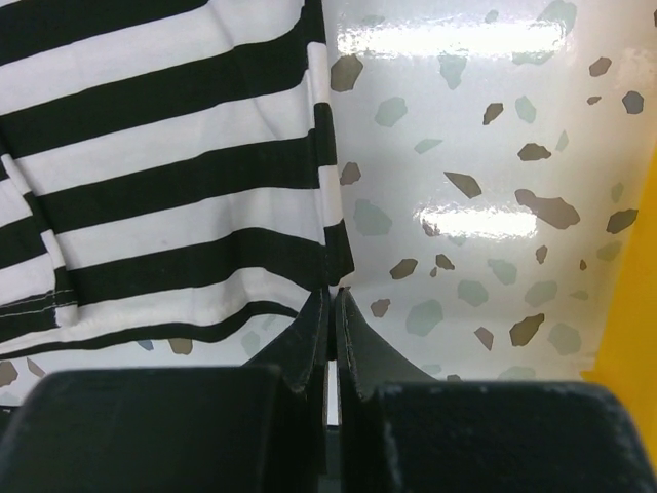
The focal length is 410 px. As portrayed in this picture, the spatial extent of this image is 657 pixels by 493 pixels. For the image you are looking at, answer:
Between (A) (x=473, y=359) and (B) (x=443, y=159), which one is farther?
(A) (x=473, y=359)

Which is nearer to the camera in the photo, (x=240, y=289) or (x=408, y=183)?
(x=408, y=183)

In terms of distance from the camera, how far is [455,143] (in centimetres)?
17.4

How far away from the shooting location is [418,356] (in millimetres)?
207

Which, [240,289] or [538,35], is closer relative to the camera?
[538,35]

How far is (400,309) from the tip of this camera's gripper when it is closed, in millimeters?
61

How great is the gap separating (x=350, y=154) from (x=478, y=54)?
0.066 meters

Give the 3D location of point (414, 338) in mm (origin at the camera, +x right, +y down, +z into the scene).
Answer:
(39, 43, 204)

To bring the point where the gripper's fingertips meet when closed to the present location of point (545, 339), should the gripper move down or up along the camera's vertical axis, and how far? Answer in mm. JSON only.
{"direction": "down", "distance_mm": 25}

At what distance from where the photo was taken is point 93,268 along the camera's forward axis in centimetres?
20.2

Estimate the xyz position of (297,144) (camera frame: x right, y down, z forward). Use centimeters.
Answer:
(-1.7, -4.7, 17.5)

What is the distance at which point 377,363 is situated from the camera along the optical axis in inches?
3.24

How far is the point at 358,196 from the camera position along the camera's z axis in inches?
7.25

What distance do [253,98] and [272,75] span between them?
1.3 centimetres

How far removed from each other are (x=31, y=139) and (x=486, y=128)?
20.5cm

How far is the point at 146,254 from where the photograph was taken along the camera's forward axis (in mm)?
197

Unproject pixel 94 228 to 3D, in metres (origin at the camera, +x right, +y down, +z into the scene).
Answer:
(-0.118, -0.012, 0.196)

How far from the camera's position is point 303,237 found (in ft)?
0.609

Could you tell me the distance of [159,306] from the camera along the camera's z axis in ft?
0.673

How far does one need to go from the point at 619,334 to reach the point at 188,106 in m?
0.217

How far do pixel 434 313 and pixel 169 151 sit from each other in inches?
5.75

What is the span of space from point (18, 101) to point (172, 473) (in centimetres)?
21.6

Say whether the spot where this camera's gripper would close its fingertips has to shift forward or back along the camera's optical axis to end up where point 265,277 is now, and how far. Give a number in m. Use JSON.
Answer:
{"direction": "forward", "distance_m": 0.048}

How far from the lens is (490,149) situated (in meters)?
0.173

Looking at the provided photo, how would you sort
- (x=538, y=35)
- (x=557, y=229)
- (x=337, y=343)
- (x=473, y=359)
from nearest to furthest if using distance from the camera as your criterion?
(x=337, y=343)
(x=538, y=35)
(x=557, y=229)
(x=473, y=359)

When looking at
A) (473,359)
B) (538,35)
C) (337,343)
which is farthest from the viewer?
(473,359)

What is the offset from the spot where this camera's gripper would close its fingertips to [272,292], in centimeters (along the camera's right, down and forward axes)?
(-3.0, 0.1, 4.9)
